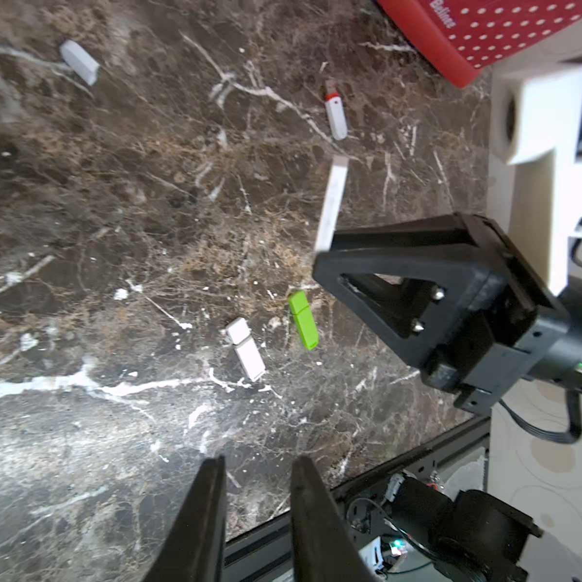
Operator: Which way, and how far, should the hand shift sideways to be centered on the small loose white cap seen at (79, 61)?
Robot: Left by 0.111 meters.
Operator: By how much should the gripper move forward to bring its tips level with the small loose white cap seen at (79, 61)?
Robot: 0.182 meters.
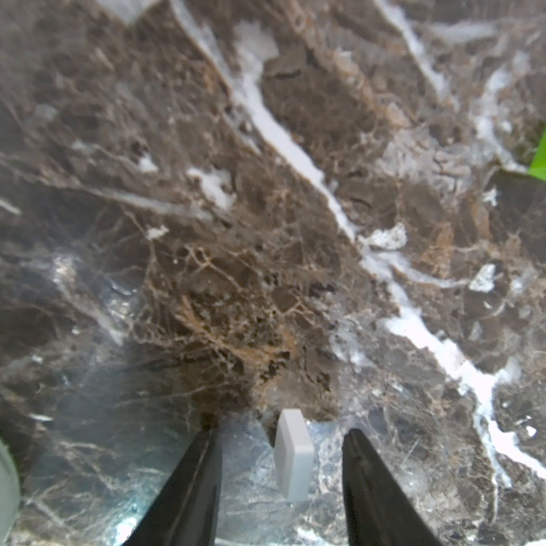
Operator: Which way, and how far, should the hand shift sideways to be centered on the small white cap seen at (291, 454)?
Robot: Right by 0.004 meters.
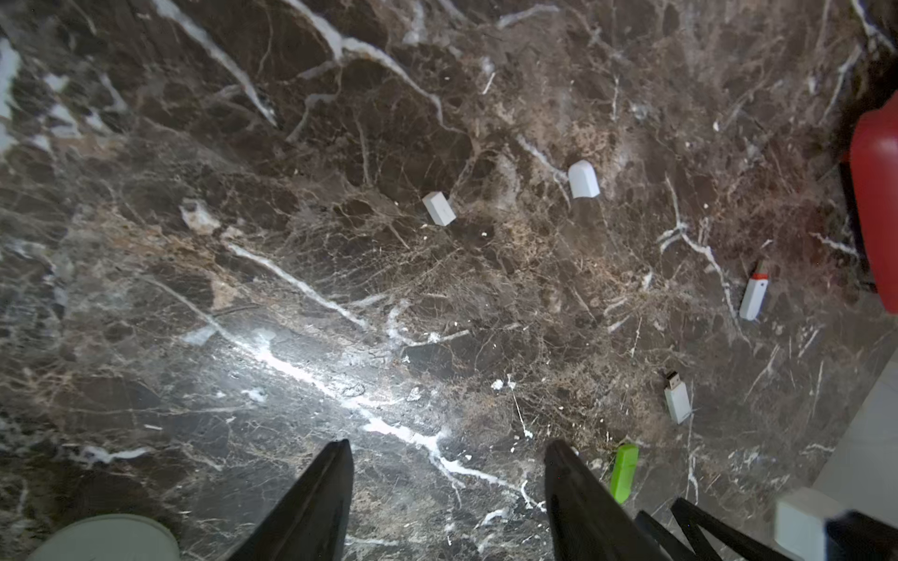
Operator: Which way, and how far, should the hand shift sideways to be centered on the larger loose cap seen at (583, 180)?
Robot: Right by 0.088 meters.
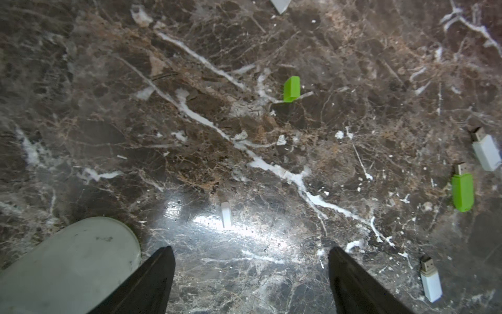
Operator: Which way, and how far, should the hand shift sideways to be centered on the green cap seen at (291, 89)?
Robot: Right by 0.037 meters.
